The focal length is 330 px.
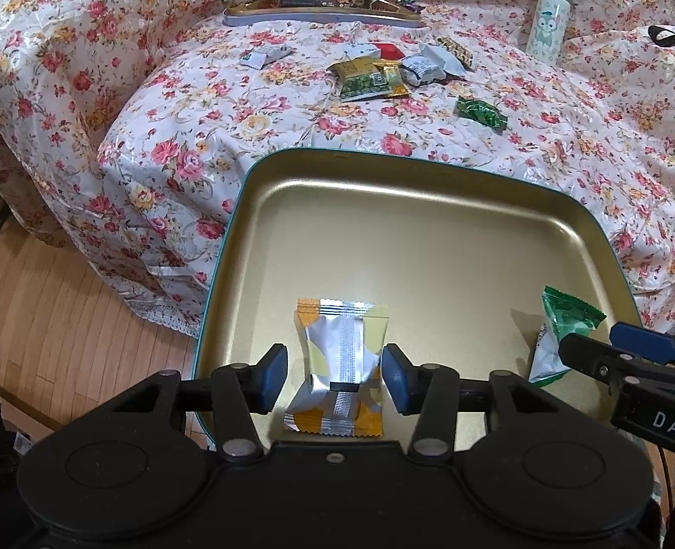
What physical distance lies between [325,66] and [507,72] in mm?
269

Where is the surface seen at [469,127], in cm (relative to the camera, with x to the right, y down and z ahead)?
(12.8, -14.3, 27.5)

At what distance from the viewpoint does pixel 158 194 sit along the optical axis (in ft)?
0.85

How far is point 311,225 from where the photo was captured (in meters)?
0.23

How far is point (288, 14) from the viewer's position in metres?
0.35

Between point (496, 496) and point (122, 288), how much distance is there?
56.3 centimetres

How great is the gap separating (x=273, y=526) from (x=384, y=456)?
0.03 m

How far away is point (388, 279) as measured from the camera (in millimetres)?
215

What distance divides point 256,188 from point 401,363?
0.557 ft

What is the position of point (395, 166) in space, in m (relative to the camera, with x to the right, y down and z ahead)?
(0.045, -0.084, 0.240)

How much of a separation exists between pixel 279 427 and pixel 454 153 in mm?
242

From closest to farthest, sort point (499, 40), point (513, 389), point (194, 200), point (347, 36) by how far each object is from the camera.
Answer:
point (513, 389)
point (194, 200)
point (347, 36)
point (499, 40)

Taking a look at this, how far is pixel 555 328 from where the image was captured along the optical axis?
16.9cm

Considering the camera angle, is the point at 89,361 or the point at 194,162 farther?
the point at 89,361

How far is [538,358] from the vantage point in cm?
17.7

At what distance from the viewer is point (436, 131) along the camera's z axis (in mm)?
262

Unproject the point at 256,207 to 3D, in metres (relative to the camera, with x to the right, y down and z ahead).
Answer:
(-0.059, -0.050, 0.231)

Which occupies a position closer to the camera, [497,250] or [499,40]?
[497,250]

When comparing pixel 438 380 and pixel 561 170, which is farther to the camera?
pixel 561 170

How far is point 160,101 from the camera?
26.6 centimetres

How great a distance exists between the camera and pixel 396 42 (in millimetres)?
356

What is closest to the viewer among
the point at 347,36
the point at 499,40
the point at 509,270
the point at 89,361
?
the point at 509,270

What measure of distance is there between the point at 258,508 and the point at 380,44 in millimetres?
445
